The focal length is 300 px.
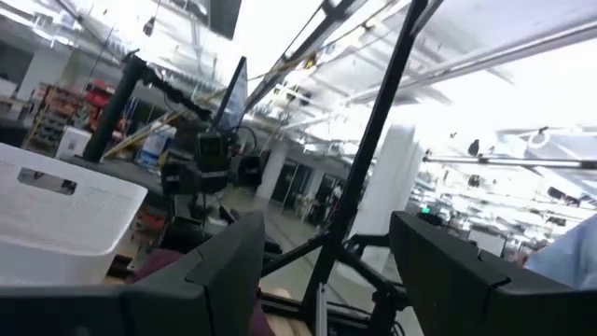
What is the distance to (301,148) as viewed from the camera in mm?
5189

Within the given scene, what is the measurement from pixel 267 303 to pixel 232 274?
2.520ft

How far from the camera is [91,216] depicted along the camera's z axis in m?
0.538

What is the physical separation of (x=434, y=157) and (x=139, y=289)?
5.338 metres

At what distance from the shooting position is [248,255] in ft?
0.273

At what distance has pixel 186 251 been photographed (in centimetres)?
67.6

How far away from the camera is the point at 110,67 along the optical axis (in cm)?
407.0

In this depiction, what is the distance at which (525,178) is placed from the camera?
14.212ft

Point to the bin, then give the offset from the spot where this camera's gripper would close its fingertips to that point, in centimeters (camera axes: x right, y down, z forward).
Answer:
[64,219], offset (-42.5, 6.6, 41.5)

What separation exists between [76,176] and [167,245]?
0.228 meters

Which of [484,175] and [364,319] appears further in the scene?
[484,175]

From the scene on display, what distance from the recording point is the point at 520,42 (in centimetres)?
279.0

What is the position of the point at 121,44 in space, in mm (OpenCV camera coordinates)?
(-2446, -1730, 4075)

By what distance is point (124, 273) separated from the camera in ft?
2.238

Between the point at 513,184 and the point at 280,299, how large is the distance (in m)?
4.801

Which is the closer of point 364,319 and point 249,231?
point 249,231

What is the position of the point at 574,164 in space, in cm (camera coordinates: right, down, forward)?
(364.9, -8.8, 399.3)

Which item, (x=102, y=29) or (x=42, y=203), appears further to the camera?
(x=102, y=29)
